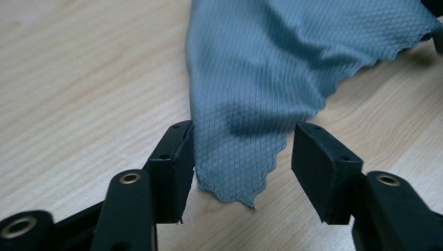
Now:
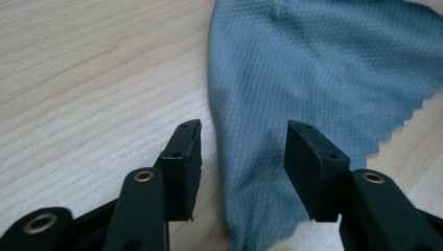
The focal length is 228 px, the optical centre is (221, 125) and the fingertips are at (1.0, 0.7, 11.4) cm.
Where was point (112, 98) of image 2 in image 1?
[118, 100]
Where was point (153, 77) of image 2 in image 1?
[153, 79]
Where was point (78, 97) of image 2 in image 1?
[91, 101]
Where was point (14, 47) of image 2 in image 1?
[38, 64]
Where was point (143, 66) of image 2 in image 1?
[145, 70]
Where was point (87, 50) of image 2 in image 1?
[97, 61]
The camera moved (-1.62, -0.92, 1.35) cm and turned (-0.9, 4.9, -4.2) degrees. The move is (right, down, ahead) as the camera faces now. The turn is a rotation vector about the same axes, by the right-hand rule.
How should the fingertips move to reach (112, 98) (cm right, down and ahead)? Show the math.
In image 1: (118, 100)
Lens distortion: small
Corrected for the turn = (118, 100) rotated by (0.9, -4.9, 4.2) degrees = (96, 87)
Shift in x = 96 - 112 = -16 px
Pixels from centre = 96 - 221 = -125 px
Depth = (focal length · move right - pixels from centre · move ahead) / shift = (228 · (-1.62) - (-125) · 1.35) / (-16) = (-369.36 - (-168.75)) / (-16) = -200.61 / (-16) = 12.5 cm
Right of the camera = (x - centre x) · depth / focal length = (112 - 221) · 12.5 / 228 = -6.0 cm
Down from the camera = (y - centre y) · depth / focal length = (98 - 125) · 12.5 / 228 = -1.5 cm
Offset = (right, down, depth) - fingertips = (-6.0, -1.5, 12.5) - (1.0, 0.7, 11.4) = (-7.0, -2.2, 1.1) cm
Is that point where the fingertips would close? no
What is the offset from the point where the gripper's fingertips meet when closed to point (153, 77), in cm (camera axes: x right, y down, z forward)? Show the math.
In image 1: (153, 79)
Lens distortion: small
Corrected for the turn = (153, 79) rotated by (0.9, -4.9, 4.2) degrees = (135, 68)
Shift in x = 135 - 153 = -18 px
Pixels from centre = 135 - 221 = -86 px
Depth = (focal length · move right - pixels from centre · move ahead) / shift = (228 · (-1.62) - (-86) · 1.35) / (-18) = (-369.36 - (-116.1)) / (-18) = -253.26 / (-18) = 14.1 cm
Right of the camera = (x - centre x) · depth / focal length = (153 - 221) · 14.1 / 228 = -4.2 cm
Down from the camera = (y - centre y) · depth / focal length = (77 - 125) · 14.1 / 228 = -3.0 cm
Offset = (right, down, depth) - fingertips = (-4.2, -3.0, 14.1) - (1.0, 0.7, 11.4) = (-5.2, -3.7, 2.7) cm
Is that point where the fingertips would close? no
